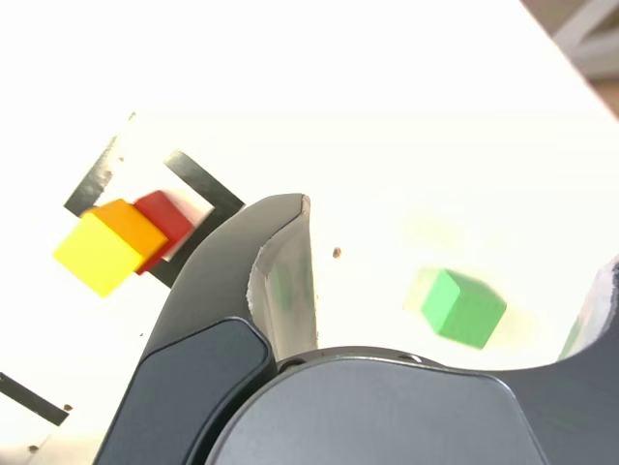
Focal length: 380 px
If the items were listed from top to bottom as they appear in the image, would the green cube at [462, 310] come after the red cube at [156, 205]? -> yes
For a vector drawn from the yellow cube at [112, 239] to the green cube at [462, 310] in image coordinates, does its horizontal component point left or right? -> right
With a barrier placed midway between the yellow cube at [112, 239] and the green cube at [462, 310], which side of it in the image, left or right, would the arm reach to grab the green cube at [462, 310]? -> right
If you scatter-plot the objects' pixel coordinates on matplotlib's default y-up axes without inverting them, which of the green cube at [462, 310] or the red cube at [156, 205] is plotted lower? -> the red cube
